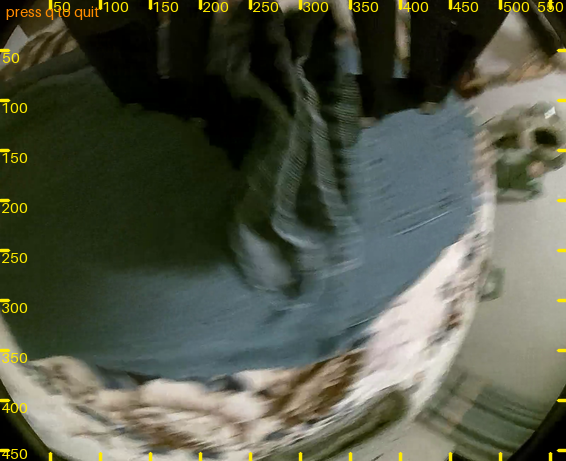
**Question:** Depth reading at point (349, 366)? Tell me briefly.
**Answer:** Close to 21.0 cm.

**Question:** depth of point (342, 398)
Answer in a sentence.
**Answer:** That's 22.0 cm.

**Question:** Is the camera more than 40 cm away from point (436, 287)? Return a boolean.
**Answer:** False

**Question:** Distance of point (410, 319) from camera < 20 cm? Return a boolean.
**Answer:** False

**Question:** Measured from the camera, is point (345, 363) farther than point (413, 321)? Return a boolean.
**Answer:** False

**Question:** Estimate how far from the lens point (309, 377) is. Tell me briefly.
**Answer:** Looks like 18.7 cm.

